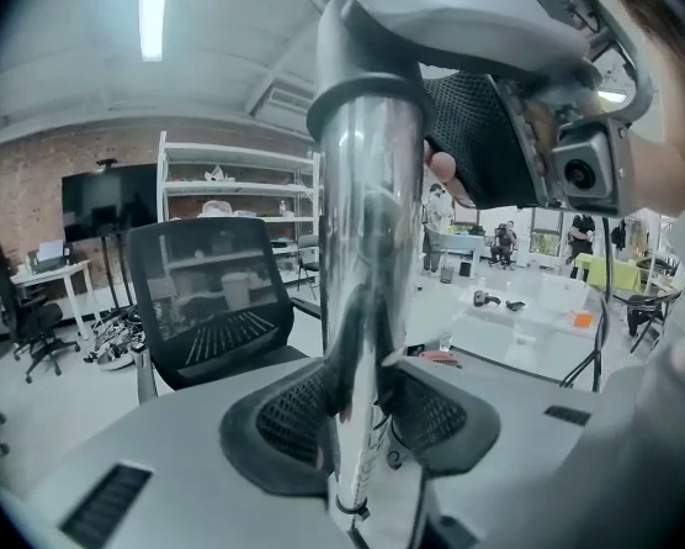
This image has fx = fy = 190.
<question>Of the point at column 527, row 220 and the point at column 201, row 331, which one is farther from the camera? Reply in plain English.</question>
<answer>Measured from the camera, the farther of the point at column 201, row 331 and the point at column 527, row 220 is the point at column 527, row 220.</answer>
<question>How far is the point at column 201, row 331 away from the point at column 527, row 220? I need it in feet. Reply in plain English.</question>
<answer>The direct distance between the point at column 201, row 331 and the point at column 527, row 220 works out to 21.4 feet.</answer>
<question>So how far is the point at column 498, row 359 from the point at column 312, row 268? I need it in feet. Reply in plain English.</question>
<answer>The segment joining the point at column 498, row 359 and the point at column 312, row 268 has a length of 7.2 feet.</answer>
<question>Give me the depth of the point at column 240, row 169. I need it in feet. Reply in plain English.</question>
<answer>The point at column 240, row 169 sits 8.0 feet from the camera.</answer>
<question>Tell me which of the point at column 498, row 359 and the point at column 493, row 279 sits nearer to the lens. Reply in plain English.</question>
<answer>Between the point at column 498, row 359 and the point at column 493, row 279, the lens is nearest to the point at column 498, row 359.</answer>
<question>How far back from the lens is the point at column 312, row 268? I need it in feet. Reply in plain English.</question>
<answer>The point at column 312, row 268 appears at a camera distance of 8.0 feet.</answer>
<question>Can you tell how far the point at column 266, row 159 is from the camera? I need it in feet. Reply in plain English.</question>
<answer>From the viewpoint of this photo, the point at column 266, row 159 is 7.5 feet away.</answer>
